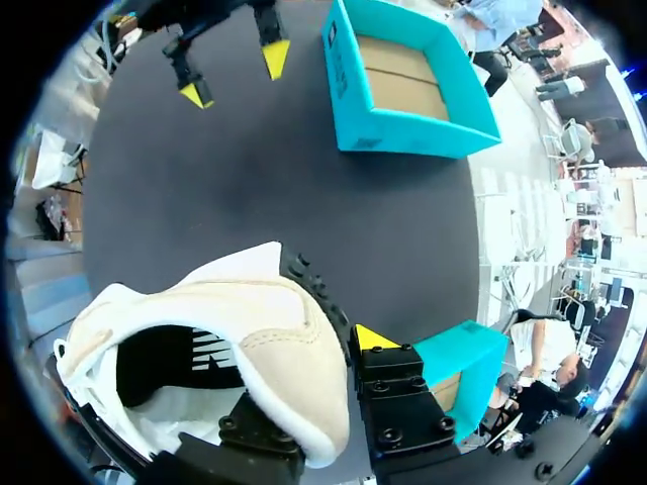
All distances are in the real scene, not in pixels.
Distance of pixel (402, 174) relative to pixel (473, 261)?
280mm
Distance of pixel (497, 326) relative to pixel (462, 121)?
2130mm
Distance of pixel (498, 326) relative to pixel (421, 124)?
2261mm
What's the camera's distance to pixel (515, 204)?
1579mm
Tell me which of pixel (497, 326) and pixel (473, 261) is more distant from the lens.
pixel (497, 326)
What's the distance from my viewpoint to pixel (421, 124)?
251mm
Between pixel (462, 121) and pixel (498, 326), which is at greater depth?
pixel (498, 326)
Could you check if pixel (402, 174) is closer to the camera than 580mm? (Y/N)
Y
